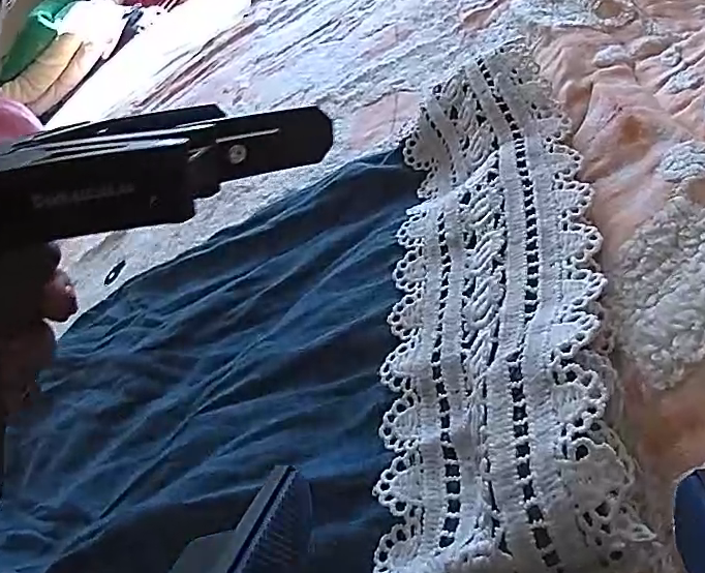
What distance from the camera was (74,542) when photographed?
8.70 inches

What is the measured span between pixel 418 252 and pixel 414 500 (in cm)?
9.1

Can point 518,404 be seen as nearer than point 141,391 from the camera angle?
Yes

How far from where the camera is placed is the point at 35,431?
0.321 meters

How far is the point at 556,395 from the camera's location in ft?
0.439

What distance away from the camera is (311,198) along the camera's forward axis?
0.917 feet

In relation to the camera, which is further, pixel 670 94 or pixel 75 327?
pixel 75 327

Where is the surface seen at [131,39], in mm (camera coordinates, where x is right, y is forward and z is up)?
(-820, 2057, 863)

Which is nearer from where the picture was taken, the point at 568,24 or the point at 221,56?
the point at 568,24

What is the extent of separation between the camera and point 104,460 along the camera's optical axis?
10.21 inches

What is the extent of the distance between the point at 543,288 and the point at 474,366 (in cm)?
2.8

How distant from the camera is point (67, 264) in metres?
0.555

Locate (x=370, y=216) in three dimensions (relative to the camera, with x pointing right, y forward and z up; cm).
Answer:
(0.7, 25.7, 2.8)

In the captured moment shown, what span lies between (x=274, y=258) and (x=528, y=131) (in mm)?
122

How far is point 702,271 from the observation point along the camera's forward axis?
0.141 meters

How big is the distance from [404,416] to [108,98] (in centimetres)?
133.1

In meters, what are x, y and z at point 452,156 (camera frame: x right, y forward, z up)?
(0.037, 0.240, 0.050)

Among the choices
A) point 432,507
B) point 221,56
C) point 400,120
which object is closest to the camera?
point 432,507

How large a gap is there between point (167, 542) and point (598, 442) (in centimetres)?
14.9

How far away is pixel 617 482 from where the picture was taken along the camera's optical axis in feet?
0.375

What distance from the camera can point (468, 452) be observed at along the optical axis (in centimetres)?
14.8

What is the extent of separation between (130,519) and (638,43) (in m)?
0.280

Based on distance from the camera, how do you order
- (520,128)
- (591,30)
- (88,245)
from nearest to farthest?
(520,128) → (591,30) → (88,245)
